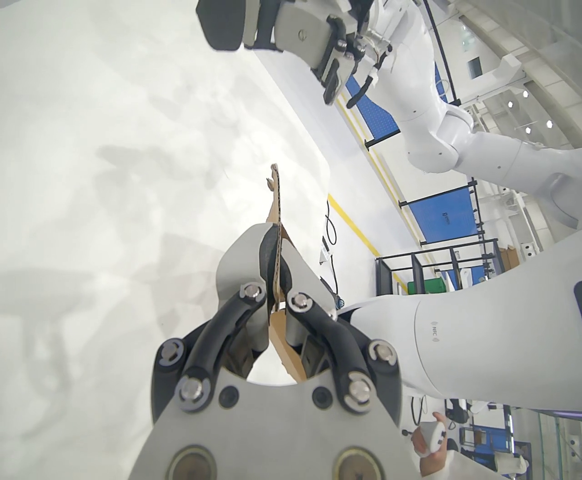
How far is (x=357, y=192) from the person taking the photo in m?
2.489

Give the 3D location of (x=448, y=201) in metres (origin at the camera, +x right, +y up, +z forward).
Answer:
(2.672, 0.669, 3.313)

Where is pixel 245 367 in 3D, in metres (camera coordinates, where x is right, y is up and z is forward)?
(-0.013, -0.051, 0.088)

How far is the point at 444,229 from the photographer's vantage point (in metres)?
3.677

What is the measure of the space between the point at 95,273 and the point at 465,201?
4.332 meters

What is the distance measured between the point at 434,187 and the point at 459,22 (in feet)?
10.638

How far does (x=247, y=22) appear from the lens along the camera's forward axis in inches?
7.46

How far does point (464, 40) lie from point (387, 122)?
9.760 ft

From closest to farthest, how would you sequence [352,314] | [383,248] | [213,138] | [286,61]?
[213,138] < [352,314] < [286,61] < [383,248]

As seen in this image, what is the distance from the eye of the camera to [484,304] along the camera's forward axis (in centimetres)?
36.1

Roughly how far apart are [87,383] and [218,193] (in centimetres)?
26.6

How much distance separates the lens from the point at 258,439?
4.8 cm

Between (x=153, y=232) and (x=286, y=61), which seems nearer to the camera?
(x=153, y=232)

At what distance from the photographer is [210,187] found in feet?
1.069

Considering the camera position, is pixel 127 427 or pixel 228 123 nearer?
pixel 127 427

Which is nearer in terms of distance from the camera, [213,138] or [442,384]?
[213,138]

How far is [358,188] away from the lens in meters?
2.555

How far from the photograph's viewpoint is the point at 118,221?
225 millimetres

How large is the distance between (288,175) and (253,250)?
425mm

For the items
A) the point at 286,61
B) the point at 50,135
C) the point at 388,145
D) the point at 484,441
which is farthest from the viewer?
the point at 484,441

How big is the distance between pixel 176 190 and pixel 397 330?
0.511 meters

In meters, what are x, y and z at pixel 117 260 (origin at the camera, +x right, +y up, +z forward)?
(-0.165, -0.017, 0.218)

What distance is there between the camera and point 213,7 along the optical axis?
17.3 cm
